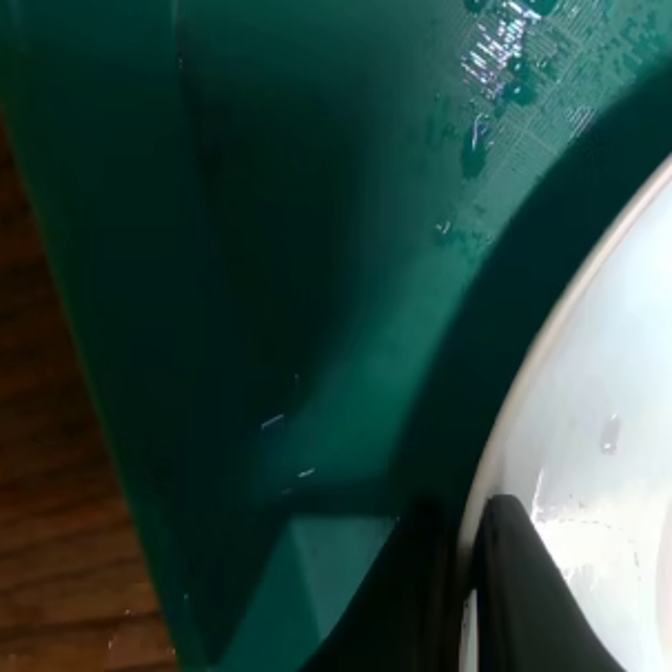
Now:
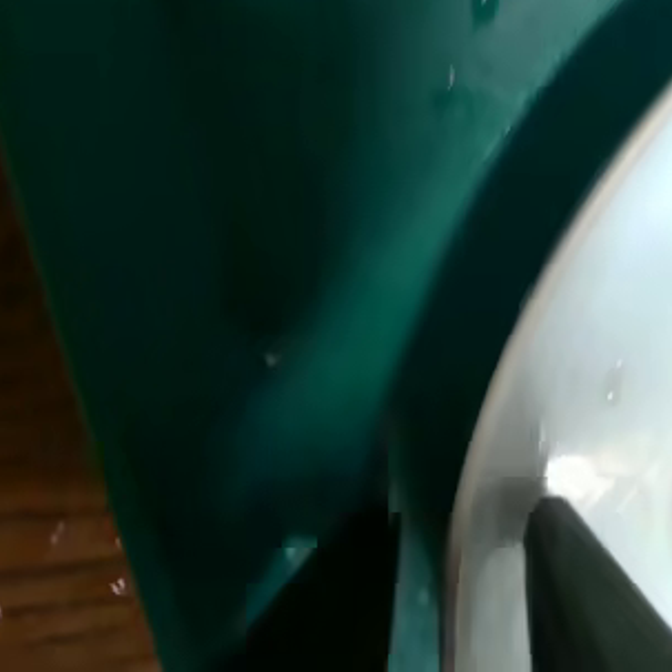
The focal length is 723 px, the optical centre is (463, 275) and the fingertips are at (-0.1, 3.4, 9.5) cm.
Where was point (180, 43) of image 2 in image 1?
[214, 194]
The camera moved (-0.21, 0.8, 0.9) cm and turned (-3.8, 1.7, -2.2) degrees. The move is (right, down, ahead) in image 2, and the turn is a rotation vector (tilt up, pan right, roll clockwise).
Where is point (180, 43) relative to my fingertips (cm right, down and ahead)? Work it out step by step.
Same point in image 1: (214, 194)
Lens distortion: small
Corrected for the turn = (214, 194) rotated by (3.8, -1.7, 2.2) degrees = (191, 134)
Disparity in y = 134 - 43 = 91 px
Pixels from centre = 134 - 275 = -141 px
Depth = (focal length * move down - pixels from centre * move ahead) / disparity = (723 * 0.8 - (-141) * 0.9) / 91 = (578.4 - (-126.9)) / 91 = 705.3 / 91 = 7.8 cm
Right of the camera = (x - centre x) * depth / focal length = (180 - 463) * 7.8 / 723 = -3.1 cm
Down from the camera = (y - centre y) * depth / focal length = (43 - 275) * 7.8 / 723 = -2.5 cm
From the fingertips = (right, down, depth) - fingertips = (-3.1, -2.5, 7.8) - (-0.1, 3.4, 9.5) = (-3.0, -5.9, -1.7) cm
Would closing now pinch that exact spot? no
